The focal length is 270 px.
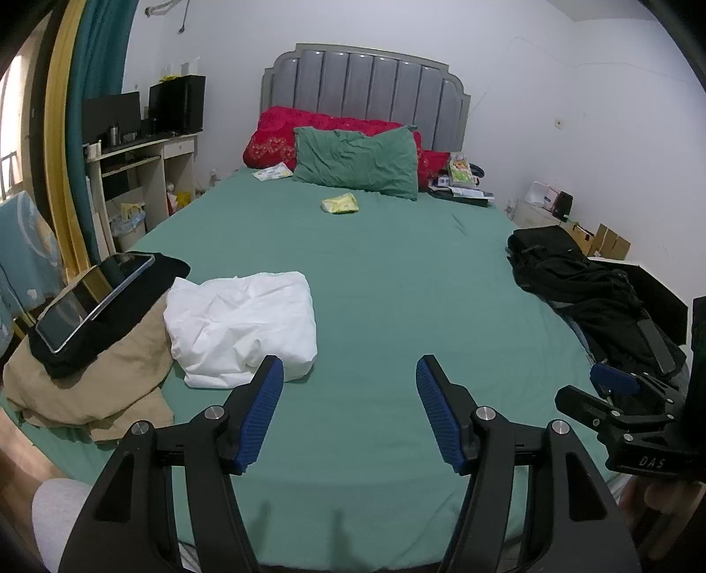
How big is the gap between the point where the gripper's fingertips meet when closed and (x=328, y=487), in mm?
200

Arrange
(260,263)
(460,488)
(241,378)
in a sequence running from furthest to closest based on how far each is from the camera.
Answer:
(260,263) → (241,378) → (460,488)

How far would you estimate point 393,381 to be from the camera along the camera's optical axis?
0.36 meters

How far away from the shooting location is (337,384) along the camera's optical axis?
347 mm

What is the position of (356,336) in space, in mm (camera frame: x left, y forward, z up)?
(-9, 425, -75)

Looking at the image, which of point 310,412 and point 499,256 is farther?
point 499,256

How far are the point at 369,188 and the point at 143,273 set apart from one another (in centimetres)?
102.6

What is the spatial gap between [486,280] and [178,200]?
188.4 centimetres

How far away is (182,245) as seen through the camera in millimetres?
596

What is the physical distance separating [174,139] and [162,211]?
0.48 meters

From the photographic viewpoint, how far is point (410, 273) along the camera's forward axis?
1.999ft

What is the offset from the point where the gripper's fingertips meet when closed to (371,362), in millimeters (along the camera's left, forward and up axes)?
(-31, 255, -71)

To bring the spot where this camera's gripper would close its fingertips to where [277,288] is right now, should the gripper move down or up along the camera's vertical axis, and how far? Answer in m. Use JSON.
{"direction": "up", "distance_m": 0.037}

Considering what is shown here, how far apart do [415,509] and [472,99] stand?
2.24 metres

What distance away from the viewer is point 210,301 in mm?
358

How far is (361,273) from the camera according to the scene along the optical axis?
0.58 meters

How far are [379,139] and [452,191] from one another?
1.490 ft

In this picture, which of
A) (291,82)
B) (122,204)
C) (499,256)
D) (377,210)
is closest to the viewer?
(499,256)

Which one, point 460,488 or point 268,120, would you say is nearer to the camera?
point 460,488

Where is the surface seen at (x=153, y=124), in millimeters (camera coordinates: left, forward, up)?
(1356, 1244, 1142)

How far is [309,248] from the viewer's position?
65.1cm

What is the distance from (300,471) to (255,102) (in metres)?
2.02

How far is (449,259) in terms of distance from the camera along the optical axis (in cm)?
69.9

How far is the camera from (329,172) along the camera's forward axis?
118.8 centimetres

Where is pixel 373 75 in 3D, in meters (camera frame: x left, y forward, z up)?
(-0.151, 1.395, 1.425)

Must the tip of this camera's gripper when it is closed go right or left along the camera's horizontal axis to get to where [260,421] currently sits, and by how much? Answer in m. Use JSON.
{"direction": "left", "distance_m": 0.032}

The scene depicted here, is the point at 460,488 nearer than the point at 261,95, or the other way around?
the point at 460,488
